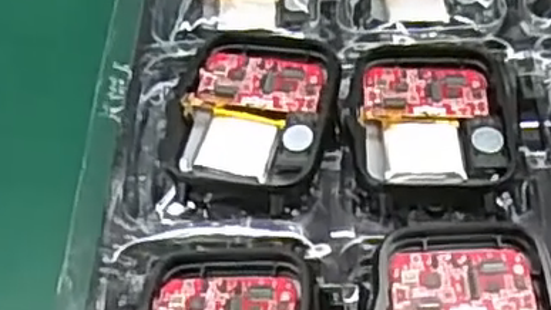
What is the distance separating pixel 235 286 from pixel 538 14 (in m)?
0.112

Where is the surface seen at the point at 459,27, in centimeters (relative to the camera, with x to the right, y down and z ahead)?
(5.0, -3.5, 22.3)

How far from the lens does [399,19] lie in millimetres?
227

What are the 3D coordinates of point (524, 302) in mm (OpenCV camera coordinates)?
(52, 31, 172)

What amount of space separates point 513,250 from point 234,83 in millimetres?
77

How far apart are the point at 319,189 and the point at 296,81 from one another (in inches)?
1.06

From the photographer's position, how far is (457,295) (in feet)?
0.564

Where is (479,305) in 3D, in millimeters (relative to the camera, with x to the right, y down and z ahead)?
(42, 31, 171)

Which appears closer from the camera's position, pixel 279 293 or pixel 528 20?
pixel 279 293

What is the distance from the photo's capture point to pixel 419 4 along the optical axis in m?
0.231

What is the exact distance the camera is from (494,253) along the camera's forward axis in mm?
176

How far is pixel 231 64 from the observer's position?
0.209 meters

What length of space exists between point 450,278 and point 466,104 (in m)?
0.046

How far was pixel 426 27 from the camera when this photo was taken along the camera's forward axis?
0.225 metres

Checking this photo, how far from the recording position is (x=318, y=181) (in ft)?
0.660

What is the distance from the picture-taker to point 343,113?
0.639ft

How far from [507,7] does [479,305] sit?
3.61 inches

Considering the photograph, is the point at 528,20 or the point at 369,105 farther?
the point at 528,20

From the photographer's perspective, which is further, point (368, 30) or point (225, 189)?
point (368, 30)

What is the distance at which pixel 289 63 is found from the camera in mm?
207

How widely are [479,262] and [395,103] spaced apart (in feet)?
0.147
